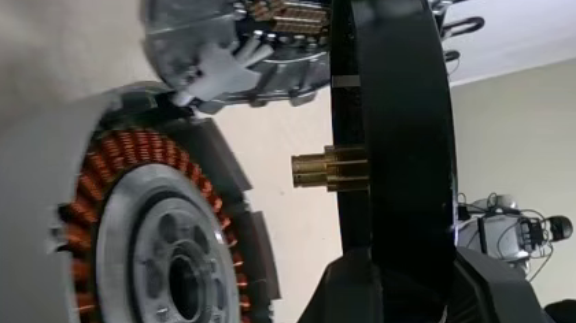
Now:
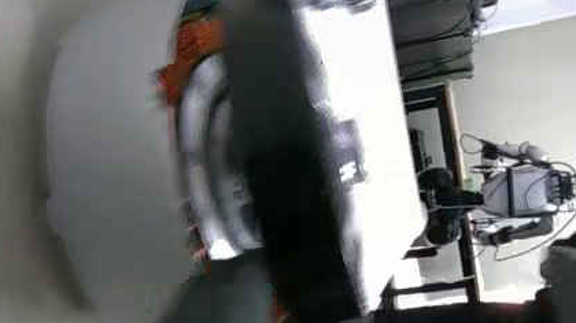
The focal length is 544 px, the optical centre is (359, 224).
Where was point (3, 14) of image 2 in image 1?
out of view
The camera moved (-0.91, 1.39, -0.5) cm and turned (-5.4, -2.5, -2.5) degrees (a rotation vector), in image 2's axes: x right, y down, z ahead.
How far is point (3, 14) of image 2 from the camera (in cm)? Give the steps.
Match in image 1: out of view, so can't triangulate
Estimated depth: about 10.0 cm
